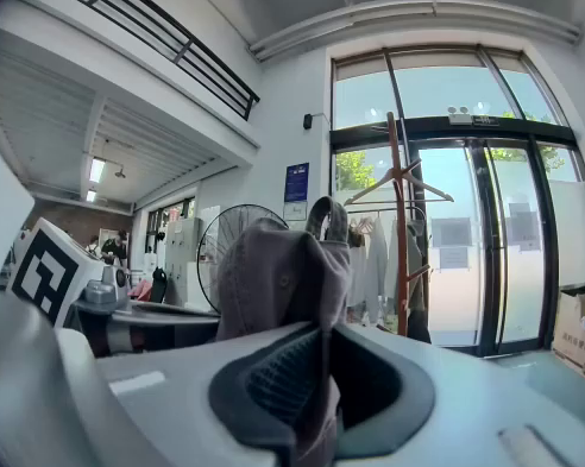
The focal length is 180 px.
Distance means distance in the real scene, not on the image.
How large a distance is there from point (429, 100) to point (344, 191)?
5.536 ft

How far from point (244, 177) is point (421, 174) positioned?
218.4cm

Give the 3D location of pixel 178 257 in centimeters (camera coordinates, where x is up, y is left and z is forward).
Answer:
(-30.5, 151.4, 227.0)

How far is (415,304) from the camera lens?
1000 mm

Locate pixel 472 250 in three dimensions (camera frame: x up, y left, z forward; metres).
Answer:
(-0.162, -1.720, 1.202)

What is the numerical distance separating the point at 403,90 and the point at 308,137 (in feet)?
4.92

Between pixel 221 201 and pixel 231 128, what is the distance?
99.8 centimetres

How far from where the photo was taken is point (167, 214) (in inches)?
161.30

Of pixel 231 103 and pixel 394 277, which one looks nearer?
pixel 394 277

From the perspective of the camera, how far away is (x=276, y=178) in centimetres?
209.8

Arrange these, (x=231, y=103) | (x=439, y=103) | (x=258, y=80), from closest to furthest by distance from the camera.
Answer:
(x=439, y=103)
(x=231, y=103)
(x=258, y=80)

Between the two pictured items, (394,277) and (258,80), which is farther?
(258,80)

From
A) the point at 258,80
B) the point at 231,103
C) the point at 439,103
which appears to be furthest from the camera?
the point at 258,80

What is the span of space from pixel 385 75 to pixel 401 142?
131.9cm

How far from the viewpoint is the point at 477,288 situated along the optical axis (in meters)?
1.13

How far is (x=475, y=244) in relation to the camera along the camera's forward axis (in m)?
1.20

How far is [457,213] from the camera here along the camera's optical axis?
1.32 m

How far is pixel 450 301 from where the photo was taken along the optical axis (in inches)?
49.94

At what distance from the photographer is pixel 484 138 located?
1156 millimetres

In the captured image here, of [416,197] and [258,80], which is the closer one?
[416,197]

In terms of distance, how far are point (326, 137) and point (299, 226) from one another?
1152 millimetres

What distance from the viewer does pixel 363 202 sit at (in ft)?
6.12

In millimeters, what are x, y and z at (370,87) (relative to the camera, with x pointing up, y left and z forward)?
(2132, -1020, 2002)
